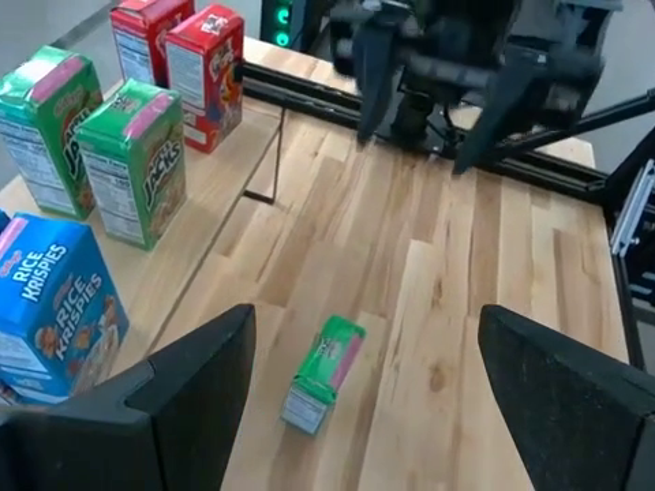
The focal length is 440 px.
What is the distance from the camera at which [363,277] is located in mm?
593

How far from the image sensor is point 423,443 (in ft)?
1.547

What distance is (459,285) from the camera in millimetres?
610

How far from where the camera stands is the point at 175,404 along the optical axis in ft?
0.212

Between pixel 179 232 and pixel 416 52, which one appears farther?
pixel 179 232

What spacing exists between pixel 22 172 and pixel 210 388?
0.377m

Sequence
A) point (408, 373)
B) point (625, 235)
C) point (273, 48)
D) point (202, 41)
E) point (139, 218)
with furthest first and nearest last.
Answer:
point (273, 48) → point (625, 235) → point (408, 373) → point (202, 41) → point (139, 218)

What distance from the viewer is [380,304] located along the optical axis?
571mm

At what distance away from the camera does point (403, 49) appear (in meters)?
0.311

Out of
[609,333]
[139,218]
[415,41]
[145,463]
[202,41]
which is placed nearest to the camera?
[145,463]

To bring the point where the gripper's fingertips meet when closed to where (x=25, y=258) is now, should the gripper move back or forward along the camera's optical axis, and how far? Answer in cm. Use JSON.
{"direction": "forward", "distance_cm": 12.1}

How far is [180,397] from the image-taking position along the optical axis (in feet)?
0.216

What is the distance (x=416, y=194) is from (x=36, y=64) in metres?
0.525

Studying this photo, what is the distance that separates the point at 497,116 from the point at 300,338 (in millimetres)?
345

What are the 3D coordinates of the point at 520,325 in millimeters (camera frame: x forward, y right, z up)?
(91, 40, -17)

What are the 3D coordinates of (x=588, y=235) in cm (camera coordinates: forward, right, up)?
(71.3, 42.7, 1.7)

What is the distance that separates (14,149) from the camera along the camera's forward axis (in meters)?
0.340

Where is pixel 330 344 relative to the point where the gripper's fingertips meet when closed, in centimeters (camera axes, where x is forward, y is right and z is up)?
(27.8, -0.8, -6.7)

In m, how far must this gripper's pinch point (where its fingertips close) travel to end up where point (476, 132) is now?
0.202

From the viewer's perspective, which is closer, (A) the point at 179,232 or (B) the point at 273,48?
(A) the point at 179,232

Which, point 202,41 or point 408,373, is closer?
point 202,41

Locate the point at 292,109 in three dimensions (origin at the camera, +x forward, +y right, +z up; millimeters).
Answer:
(786, -61, 241)

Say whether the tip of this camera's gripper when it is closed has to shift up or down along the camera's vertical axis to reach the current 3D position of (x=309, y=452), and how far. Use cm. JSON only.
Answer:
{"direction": "down", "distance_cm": 19.1}

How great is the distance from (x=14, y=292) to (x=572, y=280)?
675 mm

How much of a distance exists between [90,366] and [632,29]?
4.469 metres

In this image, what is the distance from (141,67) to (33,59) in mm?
107

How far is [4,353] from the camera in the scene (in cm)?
23.0
